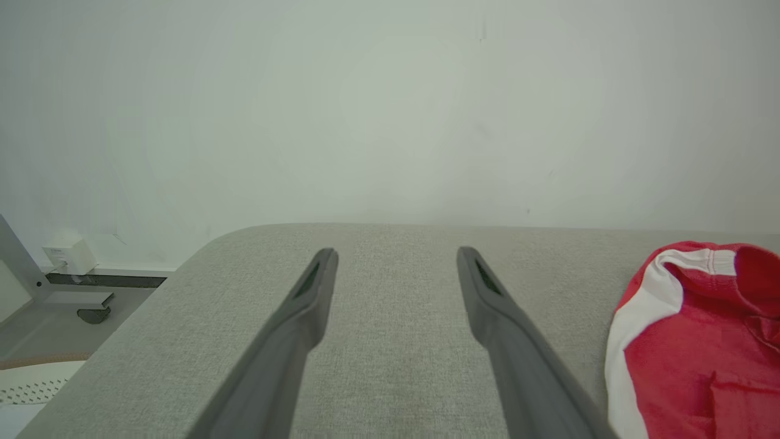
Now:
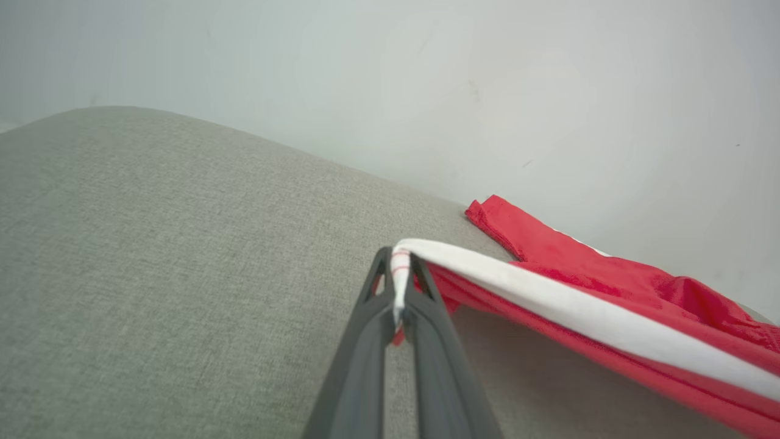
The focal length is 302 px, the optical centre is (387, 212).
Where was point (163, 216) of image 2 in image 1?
[290, 289]
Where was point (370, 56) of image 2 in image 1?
[391, 136]
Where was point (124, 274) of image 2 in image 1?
hidden
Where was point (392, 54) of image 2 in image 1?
[408, 128]
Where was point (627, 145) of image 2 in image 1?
[646, 125]
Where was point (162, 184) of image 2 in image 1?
[283, 271]
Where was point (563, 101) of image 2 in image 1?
[564, 112]
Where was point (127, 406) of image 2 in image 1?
[304, 386]
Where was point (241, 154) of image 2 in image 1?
[322, 239]
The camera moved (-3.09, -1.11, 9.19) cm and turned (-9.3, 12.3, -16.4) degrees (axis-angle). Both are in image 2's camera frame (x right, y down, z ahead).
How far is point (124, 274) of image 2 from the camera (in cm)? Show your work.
Match in image 1: hidden, so can't triangulate
Depth ≈ 13.9 cm
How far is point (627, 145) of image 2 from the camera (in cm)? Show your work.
Match in image 1: (646, 125)
Lens distortion: too large to triangulate
Depth ≈ 54.2 cm
